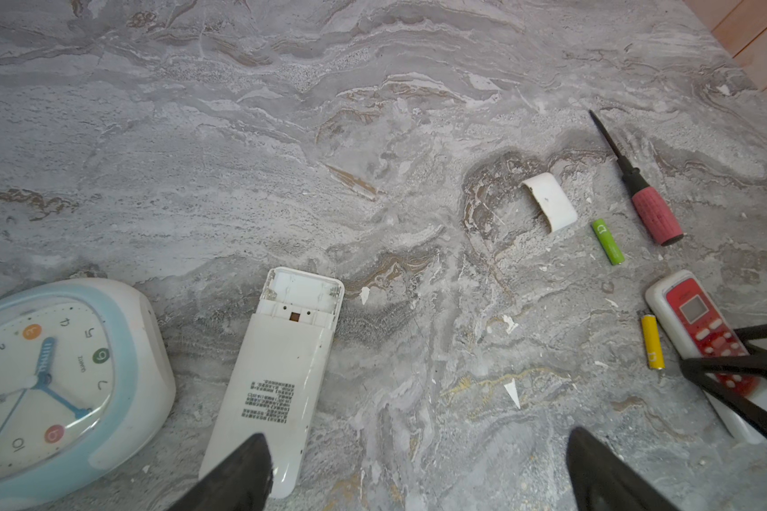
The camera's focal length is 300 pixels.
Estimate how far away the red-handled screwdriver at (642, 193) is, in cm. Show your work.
Physical size ≈ 16.4 cm
Endpoints: (589, 110), (674, 243)
Size in the image = √((674 − 589)² + (243 − 110)²) = 158 px
Distance = focal length × physical size ÷ size in the image = 300 × 16.4 ÷ 158 = 31.1 cm
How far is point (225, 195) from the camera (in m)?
0.234
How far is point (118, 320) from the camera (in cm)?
16.6
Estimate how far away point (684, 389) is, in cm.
25.5
